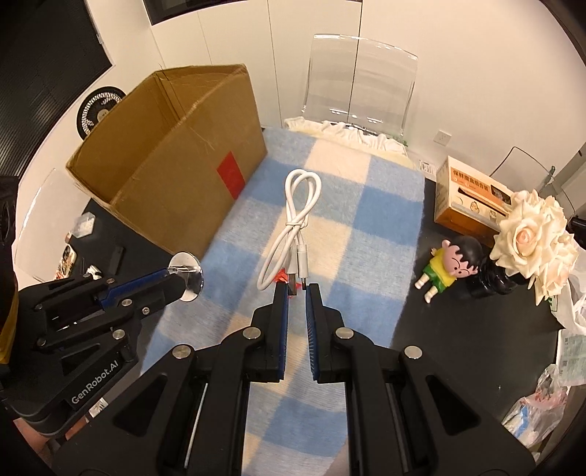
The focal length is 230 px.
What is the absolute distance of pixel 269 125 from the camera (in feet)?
4.67

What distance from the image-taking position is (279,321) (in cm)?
8.8

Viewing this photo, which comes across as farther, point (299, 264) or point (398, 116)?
point (398, 116)

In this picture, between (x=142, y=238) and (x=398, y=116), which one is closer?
(x=142, y=238)

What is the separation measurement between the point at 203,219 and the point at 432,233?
425mm

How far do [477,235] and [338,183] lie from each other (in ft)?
1.05

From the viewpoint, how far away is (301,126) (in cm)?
87.5

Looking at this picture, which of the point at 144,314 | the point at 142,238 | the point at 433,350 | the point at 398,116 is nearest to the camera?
the point at 144,314

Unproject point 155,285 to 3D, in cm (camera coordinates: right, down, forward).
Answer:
(-8.8, 3.4, 12.1)

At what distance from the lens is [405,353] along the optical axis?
64 mm

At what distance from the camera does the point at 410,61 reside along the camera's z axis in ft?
1.94

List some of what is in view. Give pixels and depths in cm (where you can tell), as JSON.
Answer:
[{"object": "looped white USB cable", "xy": [297, 216]}, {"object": "cartoon doll", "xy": [449, 267], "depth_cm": 29.8}, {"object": "orange carton", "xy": [469, 205], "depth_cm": 33.7}, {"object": "clear chair", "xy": [361, 73]}, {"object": "red candy wrapper", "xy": [281, 273]}]

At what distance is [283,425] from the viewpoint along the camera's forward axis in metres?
0.27

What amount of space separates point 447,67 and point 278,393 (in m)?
1.27

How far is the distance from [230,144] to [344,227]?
0.796 feet

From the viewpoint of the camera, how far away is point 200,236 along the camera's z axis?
0.36m

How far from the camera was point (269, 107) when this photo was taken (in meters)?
1.28

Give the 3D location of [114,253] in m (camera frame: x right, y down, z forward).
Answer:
(-0.411, 0.050, 0.396)
